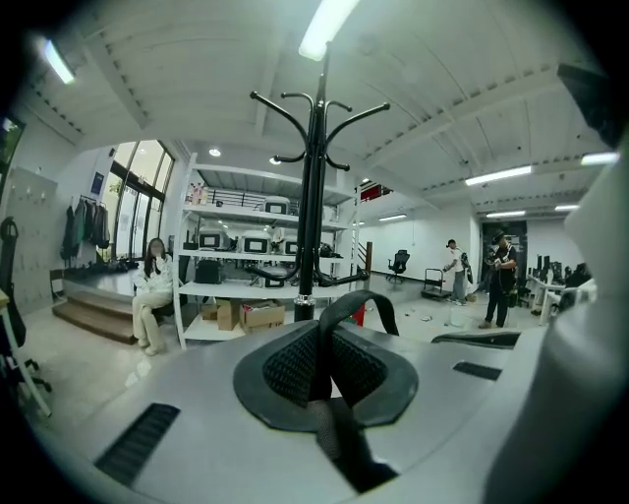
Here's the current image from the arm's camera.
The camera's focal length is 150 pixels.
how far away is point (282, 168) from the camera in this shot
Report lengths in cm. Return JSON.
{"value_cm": 267.8}
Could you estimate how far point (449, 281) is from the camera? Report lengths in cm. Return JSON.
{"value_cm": 328.8}
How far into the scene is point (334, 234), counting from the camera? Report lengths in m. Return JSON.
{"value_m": 2.283}
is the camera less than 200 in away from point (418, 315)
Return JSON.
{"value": true}
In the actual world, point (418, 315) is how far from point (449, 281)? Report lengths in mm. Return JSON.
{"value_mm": 2175}
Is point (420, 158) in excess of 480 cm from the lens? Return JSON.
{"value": false}
